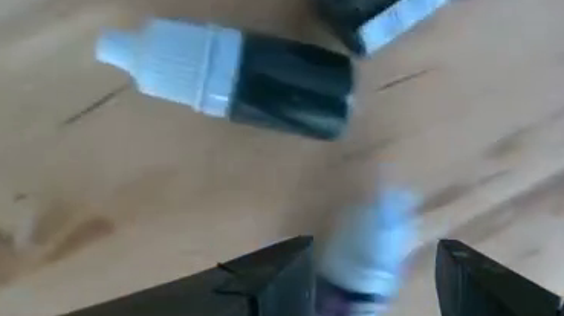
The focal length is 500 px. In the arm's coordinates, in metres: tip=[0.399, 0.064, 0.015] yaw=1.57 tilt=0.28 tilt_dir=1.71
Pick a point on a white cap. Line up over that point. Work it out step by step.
White cap: at (356, 286)
Where the gripper would land: (356, 226)
Offset right in the picture: about -0.003 m
Offset up in the picture: about -0.012 m
Picture right, in the arm's axes = (cos(yaw), sin(yaw)) = (cos(1.57), sin(1.57)) = (0.001, 1.000)
Picture up, in the arm's axes = (-sin(yaw), cos(yaw)) = (-1.000, 0.001)
Move = offset right * picture right + offset up * picture up = -0.003 * (0.001, 1.000) + (-0.012) * (-1.000, 0.001) = (0.012, -0.003) m
New position = tip + move = (0.399, 0.064) + (0.012, -0.003) = (0.411, 0.061) m
Distance to move = sqrt(0.012^2 + (-0.003)^2) = 0.012 m
Lined up before moving (within 0.02 m)? 0.012 < 0.02, so yes
